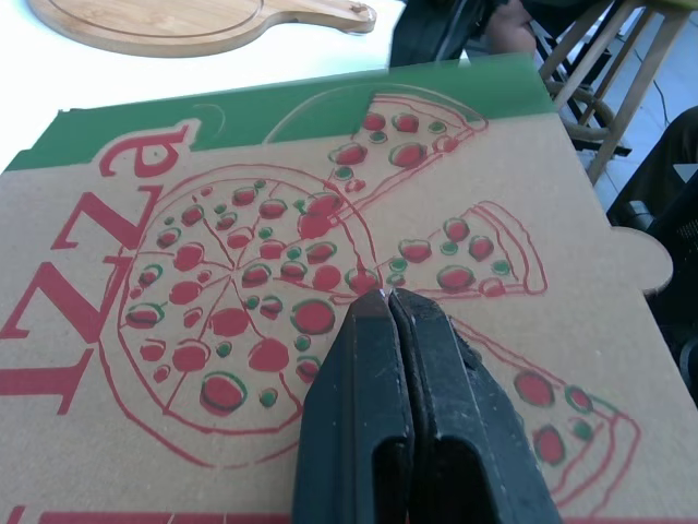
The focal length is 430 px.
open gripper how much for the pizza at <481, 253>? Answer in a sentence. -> The estimated width of the pizza at <481, 253> is 1.4 in.
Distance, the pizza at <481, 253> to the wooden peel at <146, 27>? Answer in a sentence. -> From the pizza at <481, 253> to the wooden peel at <146, 27> it is 13.0 in.
